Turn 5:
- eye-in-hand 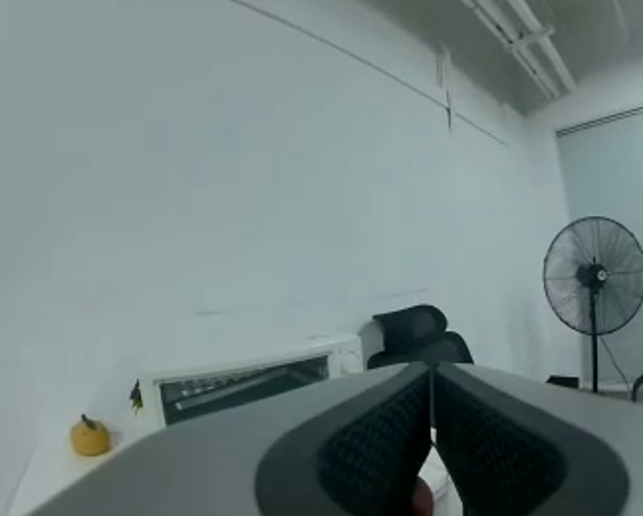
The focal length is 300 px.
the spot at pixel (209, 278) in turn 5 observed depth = 92.7 centimetres
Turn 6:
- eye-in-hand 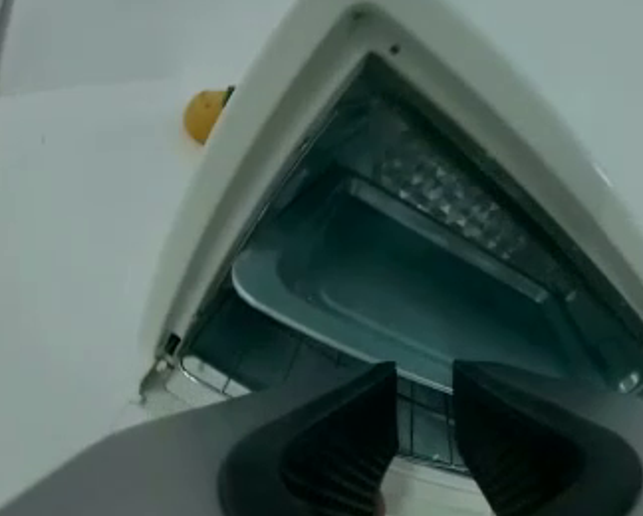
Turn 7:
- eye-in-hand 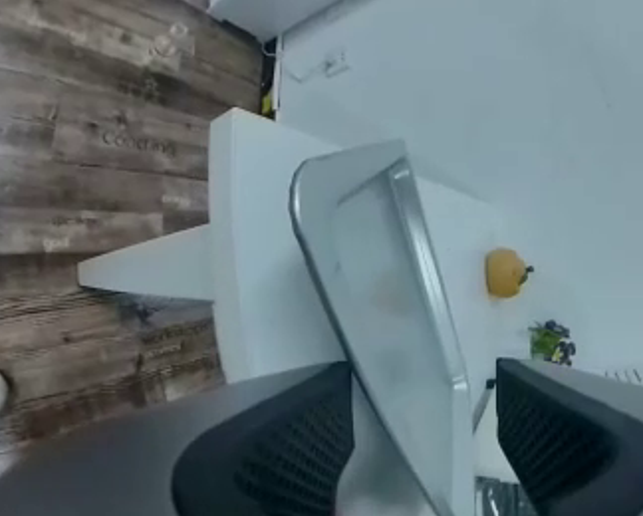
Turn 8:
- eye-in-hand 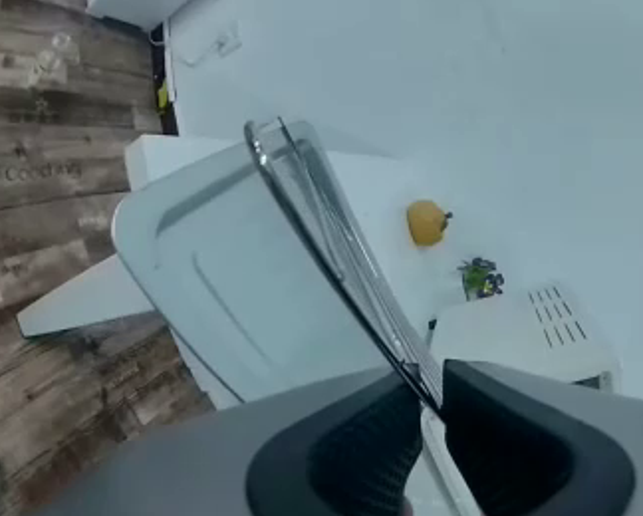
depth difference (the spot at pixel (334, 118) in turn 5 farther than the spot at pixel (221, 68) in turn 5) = 23.1 centimetres
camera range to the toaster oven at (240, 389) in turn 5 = 79.2 centimetres
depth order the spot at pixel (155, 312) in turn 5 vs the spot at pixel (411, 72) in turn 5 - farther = the spot at pixel (411, 72) in turn 5
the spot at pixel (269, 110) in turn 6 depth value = 9.6 centimetres
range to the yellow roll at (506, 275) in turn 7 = 47.1 centimetres
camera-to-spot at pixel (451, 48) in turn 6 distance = 7.0 centimetres
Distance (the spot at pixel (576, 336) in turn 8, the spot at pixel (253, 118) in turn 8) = 90.1 centimetres
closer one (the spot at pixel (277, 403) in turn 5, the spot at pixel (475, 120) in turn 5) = the spot at pixel (277, 403) in turn 5
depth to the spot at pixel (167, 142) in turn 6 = 39.9 centimetres
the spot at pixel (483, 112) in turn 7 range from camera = 56.5 centimetres
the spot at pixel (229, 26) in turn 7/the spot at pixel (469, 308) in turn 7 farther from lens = the spot at pixel (229, 26) in turn 7
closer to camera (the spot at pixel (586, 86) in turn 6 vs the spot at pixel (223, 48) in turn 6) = the spot at pixel (586, 86) in turn 6
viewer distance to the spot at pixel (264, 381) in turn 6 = 22.1 centimetres
